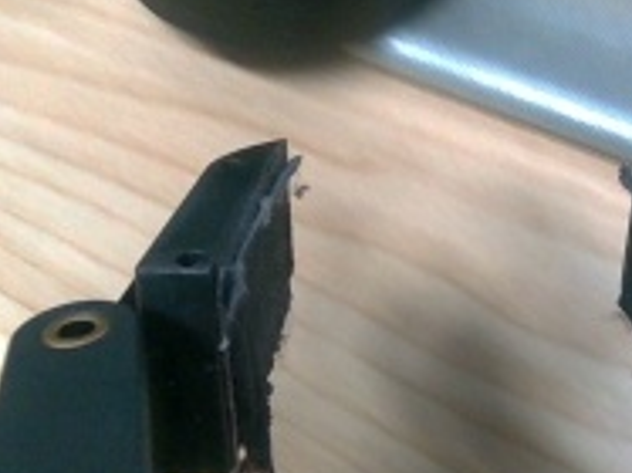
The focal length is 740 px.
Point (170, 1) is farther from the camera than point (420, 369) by 0.9 inches.
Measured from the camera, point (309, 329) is 5.5 inches away.
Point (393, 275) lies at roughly 5.6 inches from the camera.
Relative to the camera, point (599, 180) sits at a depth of 5.7 inches.
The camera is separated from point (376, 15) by 6.0 inches.
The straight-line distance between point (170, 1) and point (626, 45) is 4.0 inches.
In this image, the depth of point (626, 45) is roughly 6.1 inches.
